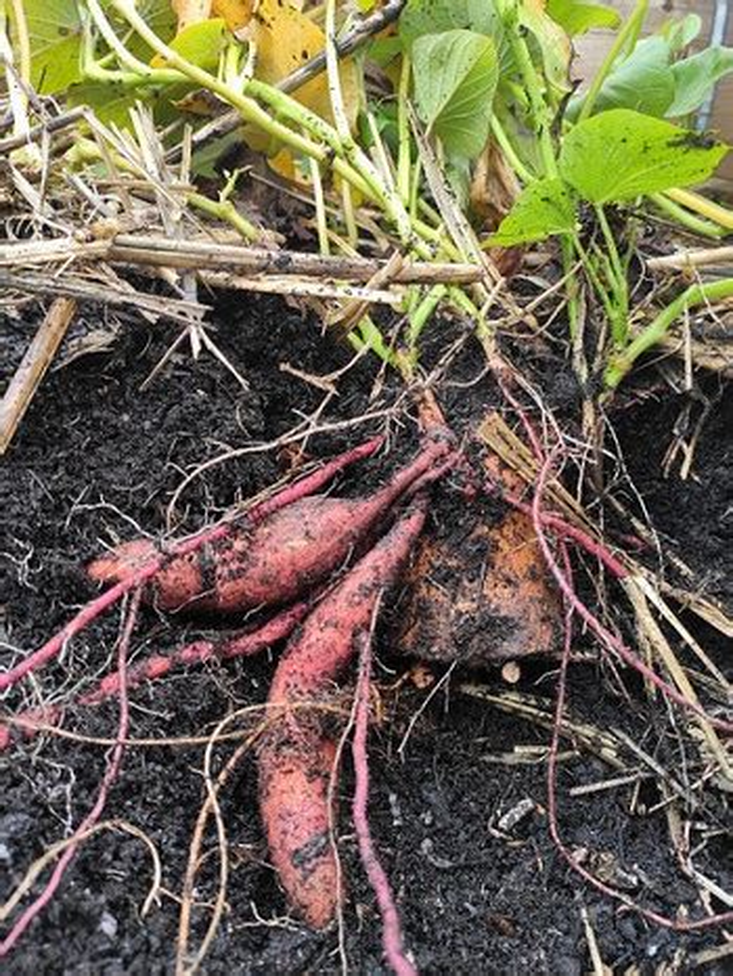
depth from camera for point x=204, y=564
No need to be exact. ~78cm
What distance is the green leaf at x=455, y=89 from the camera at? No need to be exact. ~86cm
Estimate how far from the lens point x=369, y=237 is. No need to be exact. ~95cm
